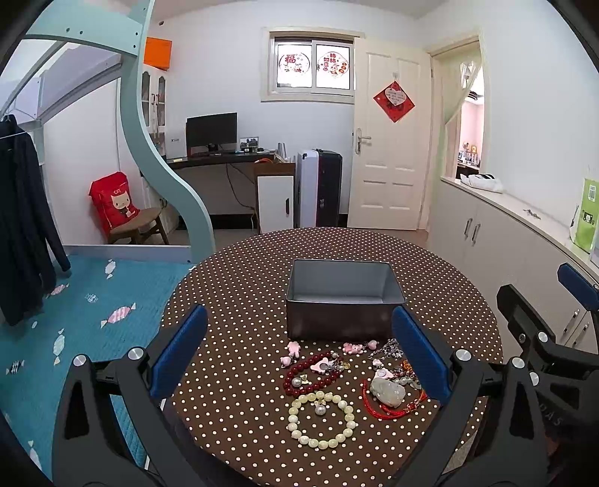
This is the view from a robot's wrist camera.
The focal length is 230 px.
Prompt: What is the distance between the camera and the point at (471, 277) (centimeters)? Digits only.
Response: 93.6

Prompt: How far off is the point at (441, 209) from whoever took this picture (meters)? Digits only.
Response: 1.204

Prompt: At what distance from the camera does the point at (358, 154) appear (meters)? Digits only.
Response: 2.025

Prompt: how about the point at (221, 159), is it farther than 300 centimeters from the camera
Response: no

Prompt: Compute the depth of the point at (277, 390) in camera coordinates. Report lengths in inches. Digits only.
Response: 8.3

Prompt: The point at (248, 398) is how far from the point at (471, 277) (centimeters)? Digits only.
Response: 119.2

